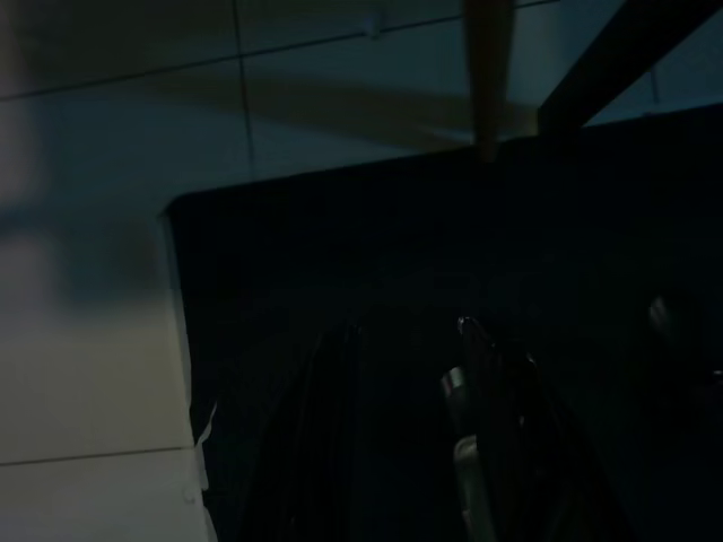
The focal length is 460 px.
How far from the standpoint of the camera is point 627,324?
651 mm

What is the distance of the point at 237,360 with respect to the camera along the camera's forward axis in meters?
0.703

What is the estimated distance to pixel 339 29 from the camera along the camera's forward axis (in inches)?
28.19

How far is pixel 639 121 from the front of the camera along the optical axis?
66.0cm

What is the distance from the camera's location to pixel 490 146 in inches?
24.39

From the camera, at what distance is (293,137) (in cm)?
71.3

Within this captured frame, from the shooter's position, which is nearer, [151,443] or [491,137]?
[491,137]

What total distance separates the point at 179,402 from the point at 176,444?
65mm

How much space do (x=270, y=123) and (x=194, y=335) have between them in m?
0.352

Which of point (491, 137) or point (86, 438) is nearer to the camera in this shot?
point (491, 137)

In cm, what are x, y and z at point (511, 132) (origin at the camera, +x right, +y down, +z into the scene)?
(21.3, -20.0, 67.4)

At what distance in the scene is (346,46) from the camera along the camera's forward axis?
2.336ft

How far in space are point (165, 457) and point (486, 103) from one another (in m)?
0.686

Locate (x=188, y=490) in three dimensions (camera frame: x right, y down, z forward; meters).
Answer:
(-0.276, 0.345, 0.705)

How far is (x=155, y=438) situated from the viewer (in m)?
0.714

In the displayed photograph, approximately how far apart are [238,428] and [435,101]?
58.1 cm

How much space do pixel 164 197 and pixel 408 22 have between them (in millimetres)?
470

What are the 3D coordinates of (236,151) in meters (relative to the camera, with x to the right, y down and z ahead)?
(-0.204, -0.183, 0.720)

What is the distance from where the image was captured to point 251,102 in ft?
2.371

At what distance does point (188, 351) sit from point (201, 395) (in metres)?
0.071
